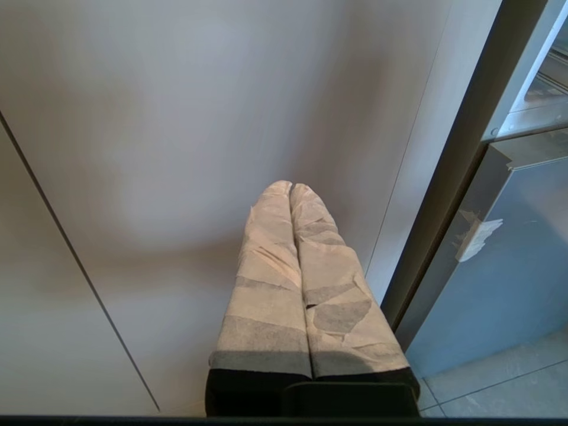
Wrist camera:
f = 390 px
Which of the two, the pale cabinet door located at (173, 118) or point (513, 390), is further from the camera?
point (513, 390)
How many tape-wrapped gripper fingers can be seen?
Two fingers
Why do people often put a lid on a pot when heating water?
A lid keeps the heat in, so the water boils sooner.
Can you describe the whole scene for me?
Most of the view is a smooth, pale surface with soft shadows and a thin dark seam on the left. A gripper with taped fingers reaches in from the bottom, and its fingers are closed together. On the right are a dark strip, a grey-blue panel with a torn whitish patch on it, and some pale tiles below.
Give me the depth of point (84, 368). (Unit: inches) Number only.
25.0
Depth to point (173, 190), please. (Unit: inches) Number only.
17.4
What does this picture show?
A gripper with two fingers wrapped in pale tape is held in front of a plain, light-coloured panelled surface, with a grey-blue panel off to the right.
